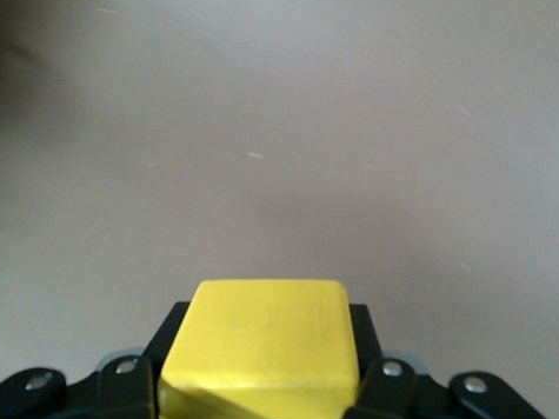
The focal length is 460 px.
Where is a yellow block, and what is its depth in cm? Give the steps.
Position in the image: (260, 351)
Endpoints: (164, 361), (358, 361)
Span in pixels = 358 − 164 = 194 px
Physical span ≈ 5.0 cm
Depth = focal length × physical span / span in pixels = 460 × 5.0 / 194 = 11.9 cm
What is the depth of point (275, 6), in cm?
40.1
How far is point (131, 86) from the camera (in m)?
0.423
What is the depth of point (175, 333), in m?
0.136
